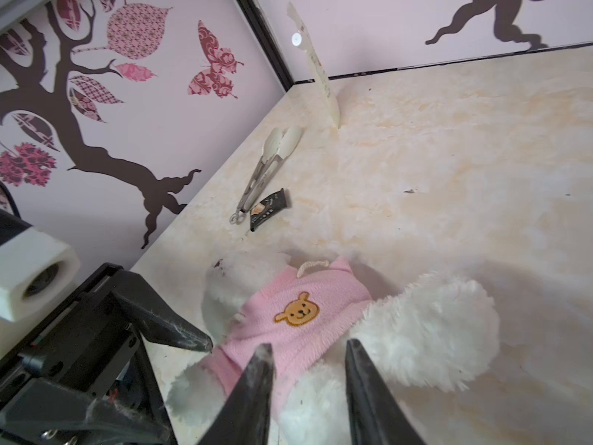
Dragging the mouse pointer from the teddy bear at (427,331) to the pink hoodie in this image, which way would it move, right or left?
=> Left
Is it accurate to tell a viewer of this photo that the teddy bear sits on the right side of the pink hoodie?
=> Yes
